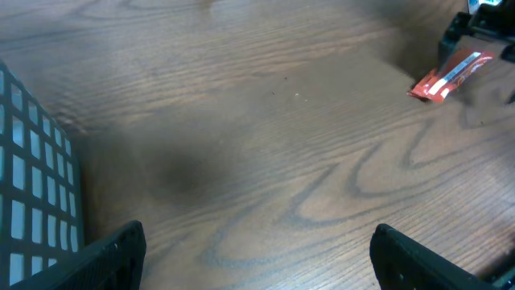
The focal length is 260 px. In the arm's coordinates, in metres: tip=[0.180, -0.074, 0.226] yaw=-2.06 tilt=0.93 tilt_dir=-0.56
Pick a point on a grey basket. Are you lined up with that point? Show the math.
Grey basket: pixel (42, 226)
Spot straight below the gripper: (240, 265)
Error right in the image ≈ -0.159 m
Error up in the image ≈ 0.021 m
Image right, in the arm's axes = (cos(yaw), sin(yaw)) = (cos(-2.06), sin(-2.06)) = (-0.470, -0.883)
Image up, in the arm's axes = (-sin(yaw), cos(yaw)) = (0.883, -0.470)
Move = error right × image right + error up × image up = -0.159 × (-0.470, -0.883) + 0.021 × (0.883, -0.470) = (0.093, 0.131) m
Goal = tip + move = (0.180, -0.074) + (0.093, 0.131) = (0.273, 0.057) m
Distance to move = √(0.093² + 0.131²) = 0.161 m
Lined up (within 0.02 m)? 0.161 ≥ 0.02, so no
